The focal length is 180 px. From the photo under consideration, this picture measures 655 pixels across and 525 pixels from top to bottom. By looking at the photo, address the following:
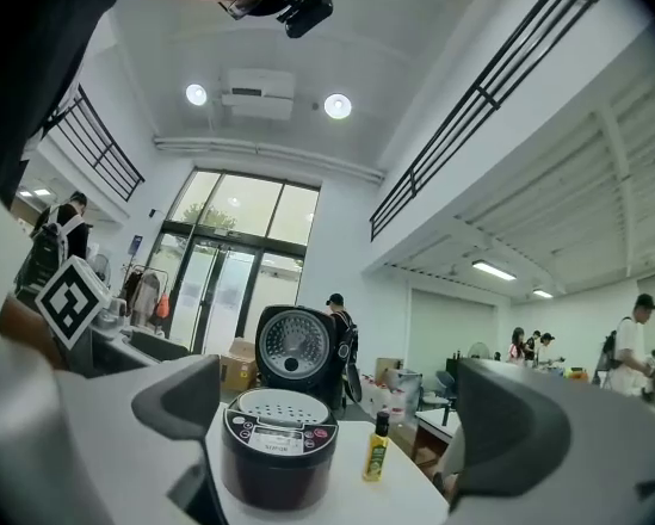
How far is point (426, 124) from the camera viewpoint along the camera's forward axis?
238.5 centimetres

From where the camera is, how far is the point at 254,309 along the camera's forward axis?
3.34m

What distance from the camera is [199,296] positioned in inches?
125.46

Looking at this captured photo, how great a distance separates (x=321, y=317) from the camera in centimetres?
58.4

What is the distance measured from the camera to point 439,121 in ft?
6.63

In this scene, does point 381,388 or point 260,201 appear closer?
point 381,388

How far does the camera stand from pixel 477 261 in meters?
2.18

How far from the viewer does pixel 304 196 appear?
4.38 meters

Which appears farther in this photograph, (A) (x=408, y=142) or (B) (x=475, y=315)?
(B) (x=475, y=315)

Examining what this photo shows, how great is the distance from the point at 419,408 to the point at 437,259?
8.995 ft

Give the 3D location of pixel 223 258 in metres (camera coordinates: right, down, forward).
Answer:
(-2.197, -0.109, 3.539)

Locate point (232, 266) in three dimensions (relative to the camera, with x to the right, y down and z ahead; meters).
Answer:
(-1.993, 0.070, 3.528)

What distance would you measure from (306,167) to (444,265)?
3.86m

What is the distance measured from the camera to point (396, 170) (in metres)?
3.40

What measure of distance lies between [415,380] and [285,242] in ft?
12.09

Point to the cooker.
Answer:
(277,456)

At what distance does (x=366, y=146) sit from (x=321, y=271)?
3.10m

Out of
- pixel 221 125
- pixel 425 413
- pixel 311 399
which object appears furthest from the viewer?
pixel 221 125
